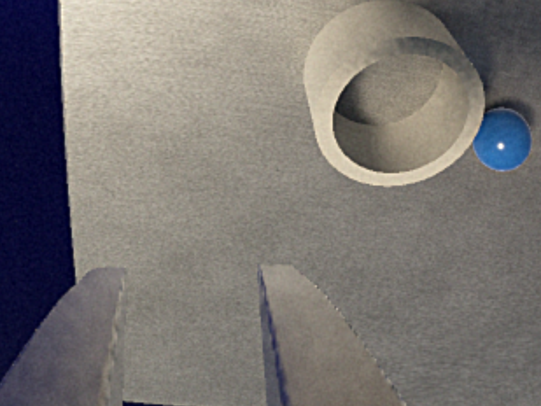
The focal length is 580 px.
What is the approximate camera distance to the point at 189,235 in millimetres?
420

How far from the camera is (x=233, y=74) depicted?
334 millimetres

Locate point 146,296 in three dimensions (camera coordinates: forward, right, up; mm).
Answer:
(465, -101, -77)

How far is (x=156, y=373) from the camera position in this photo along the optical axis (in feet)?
1.792

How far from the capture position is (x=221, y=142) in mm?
366

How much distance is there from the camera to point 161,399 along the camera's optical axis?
58.3 cm

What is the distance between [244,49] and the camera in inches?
12.73

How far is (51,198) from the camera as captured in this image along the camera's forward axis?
1.545m

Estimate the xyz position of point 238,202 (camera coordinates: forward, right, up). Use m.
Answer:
(0.401, -0.022, 0.001)

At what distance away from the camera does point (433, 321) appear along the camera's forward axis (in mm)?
511
